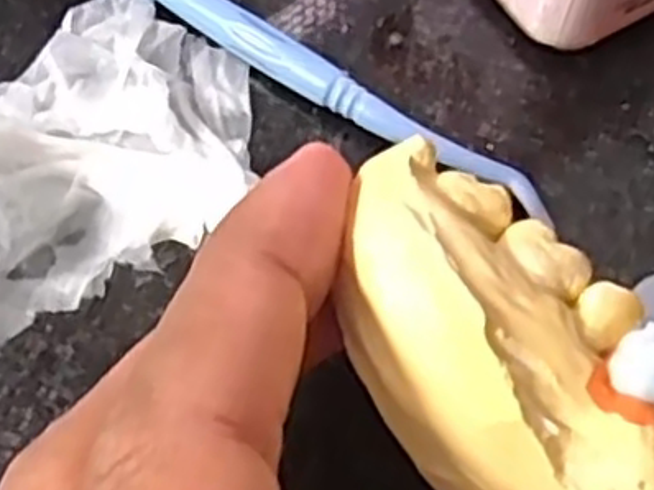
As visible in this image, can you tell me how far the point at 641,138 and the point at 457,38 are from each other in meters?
0.033

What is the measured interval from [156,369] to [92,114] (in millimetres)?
75

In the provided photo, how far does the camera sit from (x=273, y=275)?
98 millimetres

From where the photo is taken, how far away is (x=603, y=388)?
0.104m

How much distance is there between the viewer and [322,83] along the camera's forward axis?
15.4cm

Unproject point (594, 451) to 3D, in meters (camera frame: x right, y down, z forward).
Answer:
(0.026, 0.020, 0.102)

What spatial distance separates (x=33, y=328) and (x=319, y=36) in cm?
6.5

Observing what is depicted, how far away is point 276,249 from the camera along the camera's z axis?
0.100 meters

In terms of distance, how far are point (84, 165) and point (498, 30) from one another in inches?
2.78

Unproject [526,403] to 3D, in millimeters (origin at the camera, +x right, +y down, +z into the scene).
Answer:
(19, 15, 99)

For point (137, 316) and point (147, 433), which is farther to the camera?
point (137, 316)

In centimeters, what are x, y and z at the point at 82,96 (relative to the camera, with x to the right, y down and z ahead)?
(-3.9, -2.3, 15.4)

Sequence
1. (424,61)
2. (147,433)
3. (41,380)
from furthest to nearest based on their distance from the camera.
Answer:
1. (424,61)
2. (41,380)
3. (147,433)

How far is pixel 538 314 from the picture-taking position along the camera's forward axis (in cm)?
10.3

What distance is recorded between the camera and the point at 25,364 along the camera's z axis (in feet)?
0.457

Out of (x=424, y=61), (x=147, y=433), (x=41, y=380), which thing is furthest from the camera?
(x=424, y=61)

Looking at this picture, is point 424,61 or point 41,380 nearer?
point 41,380

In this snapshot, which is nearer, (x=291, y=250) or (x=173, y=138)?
(x=291, y=250)

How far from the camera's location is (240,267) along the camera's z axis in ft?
0.317

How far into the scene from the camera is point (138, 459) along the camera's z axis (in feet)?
0.266

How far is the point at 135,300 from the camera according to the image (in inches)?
5.64

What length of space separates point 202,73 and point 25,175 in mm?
33

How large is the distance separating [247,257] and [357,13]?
0.079 m
